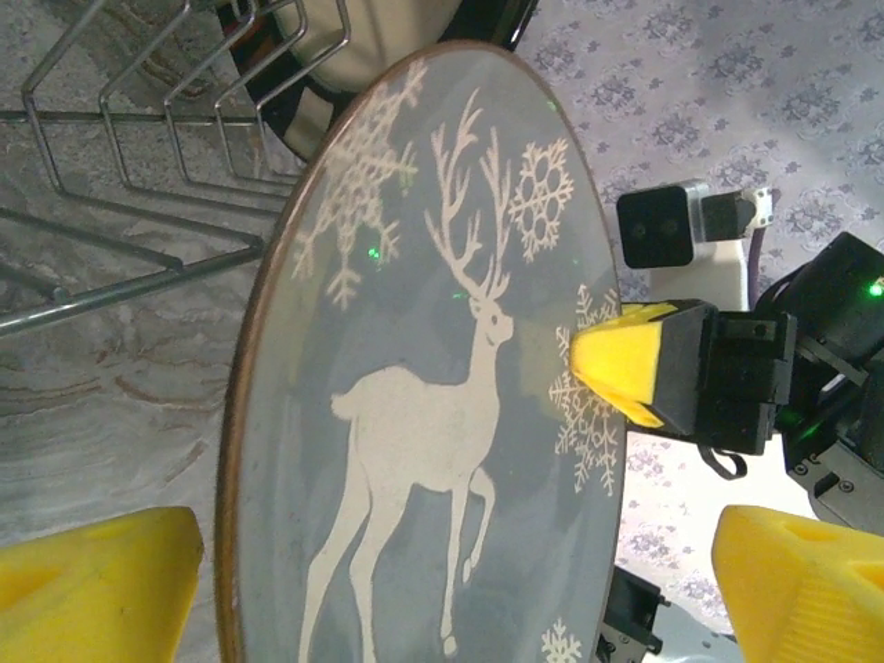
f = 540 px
To face the dish rack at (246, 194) head-on, the arm should shift in its camera frame up.
The side offset from the fingertips to the dish rack works out to 0.106 meters left.
For the fingertips to be even with the dish rack, the arm must advance 0.208 meters.
